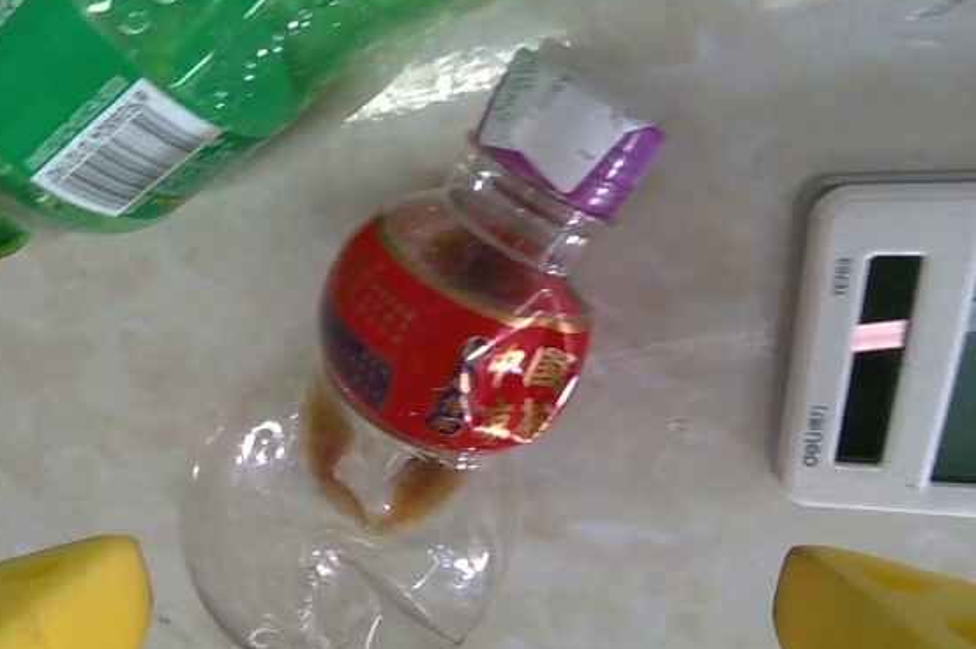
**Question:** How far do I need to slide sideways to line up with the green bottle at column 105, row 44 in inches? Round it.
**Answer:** 2 to the left

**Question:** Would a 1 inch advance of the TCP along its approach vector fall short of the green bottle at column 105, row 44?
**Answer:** Yes

